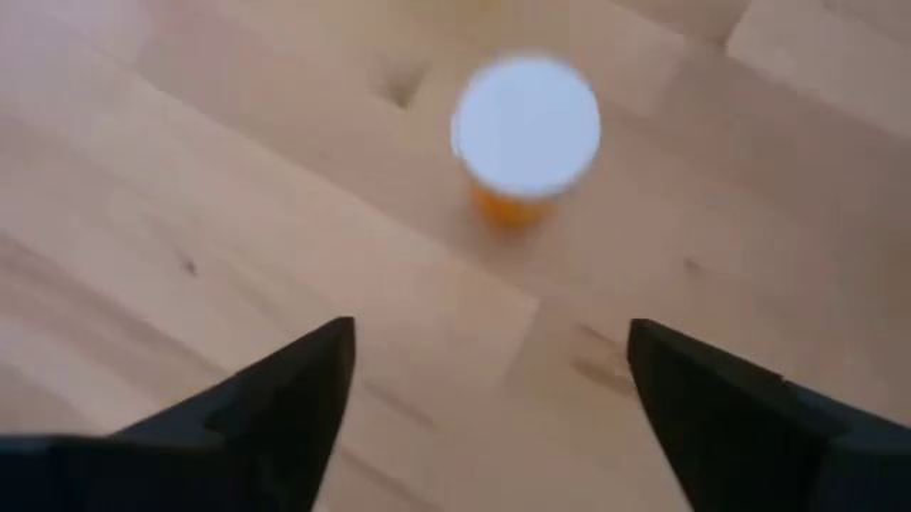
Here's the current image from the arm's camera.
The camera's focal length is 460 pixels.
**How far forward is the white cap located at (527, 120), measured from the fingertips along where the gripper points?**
48 mm

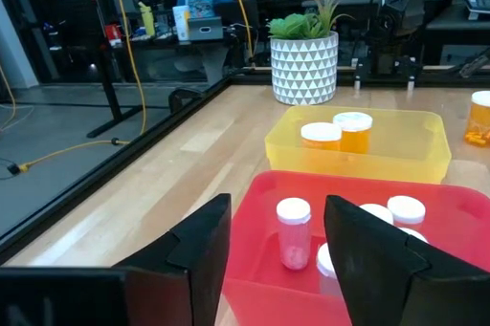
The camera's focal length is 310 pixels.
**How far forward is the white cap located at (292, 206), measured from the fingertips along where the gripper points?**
122 mm

